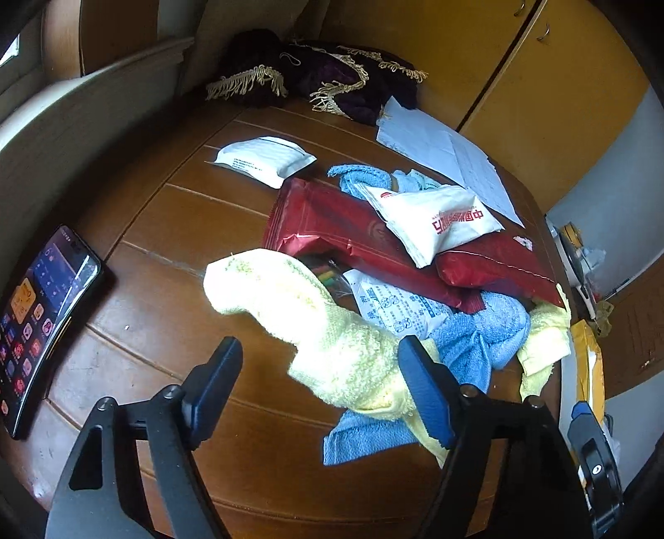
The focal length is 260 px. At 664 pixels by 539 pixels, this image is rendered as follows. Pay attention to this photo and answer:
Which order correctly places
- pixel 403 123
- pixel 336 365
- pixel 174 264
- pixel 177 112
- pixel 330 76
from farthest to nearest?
1. pixel 403 123
2. pixel 330 76
3. pixel 177 112
4. pixel 174 264
5. pixel 336 365

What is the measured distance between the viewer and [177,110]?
0.783ft

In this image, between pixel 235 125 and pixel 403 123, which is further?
pixel 403 123

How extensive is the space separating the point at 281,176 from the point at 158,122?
19.3 centimetres

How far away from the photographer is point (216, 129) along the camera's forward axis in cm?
23.4

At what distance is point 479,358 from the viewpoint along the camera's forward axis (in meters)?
0.16

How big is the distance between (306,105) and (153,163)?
23.3cm

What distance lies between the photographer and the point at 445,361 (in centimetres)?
15.5

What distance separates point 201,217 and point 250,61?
23.7cm

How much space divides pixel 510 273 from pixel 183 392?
22.5 centimetres

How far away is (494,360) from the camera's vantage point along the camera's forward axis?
0.539 feet

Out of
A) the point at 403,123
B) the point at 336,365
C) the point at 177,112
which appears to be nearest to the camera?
the point at 336,365

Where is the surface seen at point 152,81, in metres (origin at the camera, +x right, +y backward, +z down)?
(-0.192, -0.184, -0.219)

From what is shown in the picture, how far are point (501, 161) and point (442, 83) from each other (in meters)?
0.27

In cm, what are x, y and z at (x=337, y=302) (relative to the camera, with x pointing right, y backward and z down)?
(1.2, -16.6, 2.0)

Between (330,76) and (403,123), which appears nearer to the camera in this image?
(330,76)

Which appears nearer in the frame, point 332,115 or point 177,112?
point 177,112

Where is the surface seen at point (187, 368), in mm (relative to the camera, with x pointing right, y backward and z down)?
(-74, -122, 54)

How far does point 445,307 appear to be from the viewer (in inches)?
6.76

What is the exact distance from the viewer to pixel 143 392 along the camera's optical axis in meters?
0.11

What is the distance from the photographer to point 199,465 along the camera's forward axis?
0.10 m

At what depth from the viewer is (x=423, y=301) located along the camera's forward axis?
0.555 feet

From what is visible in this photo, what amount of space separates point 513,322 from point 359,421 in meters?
0.14
